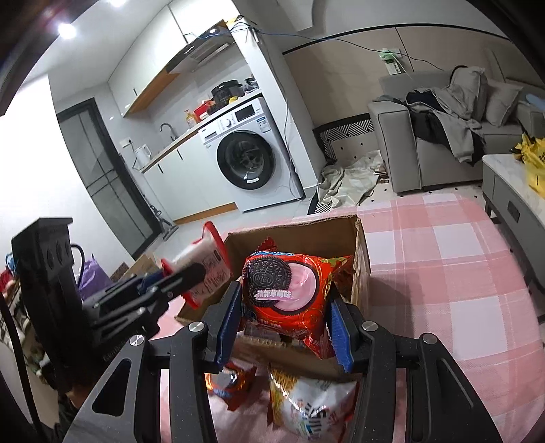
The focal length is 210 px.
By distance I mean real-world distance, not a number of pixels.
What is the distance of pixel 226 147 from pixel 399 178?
1747 millimetres

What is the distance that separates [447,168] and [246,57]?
208.7 cm

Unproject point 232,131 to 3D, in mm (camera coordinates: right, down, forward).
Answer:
(-528, -1130, 2003)

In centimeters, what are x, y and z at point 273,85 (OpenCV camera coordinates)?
(-8.7, -150.7, 170.0)

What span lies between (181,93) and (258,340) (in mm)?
3391

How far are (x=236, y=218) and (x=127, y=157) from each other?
1984 millimetres

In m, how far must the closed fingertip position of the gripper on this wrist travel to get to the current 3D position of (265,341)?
0.07

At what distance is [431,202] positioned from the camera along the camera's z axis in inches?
14.97

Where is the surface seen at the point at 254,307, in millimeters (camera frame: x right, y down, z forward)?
(-14, 37, 104)

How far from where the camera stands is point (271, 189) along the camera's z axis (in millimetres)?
2392

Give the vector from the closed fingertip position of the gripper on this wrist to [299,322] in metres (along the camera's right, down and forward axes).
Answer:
(0.008, 0.006, -0.033)

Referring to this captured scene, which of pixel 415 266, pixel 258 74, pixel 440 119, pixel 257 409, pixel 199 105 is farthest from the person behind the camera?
pixel 199 105

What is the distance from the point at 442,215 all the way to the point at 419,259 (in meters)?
0.14

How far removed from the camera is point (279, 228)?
315mm

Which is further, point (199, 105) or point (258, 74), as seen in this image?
point (199, 105)

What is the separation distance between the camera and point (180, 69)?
181.6 centimetres

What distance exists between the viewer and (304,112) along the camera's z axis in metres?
2.23

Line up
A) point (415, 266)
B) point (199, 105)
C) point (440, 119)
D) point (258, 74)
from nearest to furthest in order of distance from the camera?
1. point (415, 266)
2. point (440, 119)
3. point (258, 74)
4. point (199, 105)

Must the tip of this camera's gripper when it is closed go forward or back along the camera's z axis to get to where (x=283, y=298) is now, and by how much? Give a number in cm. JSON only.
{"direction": "back", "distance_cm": 2.7}

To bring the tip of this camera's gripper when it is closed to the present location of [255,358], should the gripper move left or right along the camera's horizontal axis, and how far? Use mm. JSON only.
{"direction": "left", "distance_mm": 33}

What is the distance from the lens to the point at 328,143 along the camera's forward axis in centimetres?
252.1

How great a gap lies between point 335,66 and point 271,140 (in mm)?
1386

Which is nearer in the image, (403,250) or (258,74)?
(403,250)

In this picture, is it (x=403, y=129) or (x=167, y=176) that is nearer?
(x=403, y=129)

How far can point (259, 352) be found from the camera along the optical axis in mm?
187

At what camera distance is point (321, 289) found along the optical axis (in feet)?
0.33

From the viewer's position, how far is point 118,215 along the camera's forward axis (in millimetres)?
2228
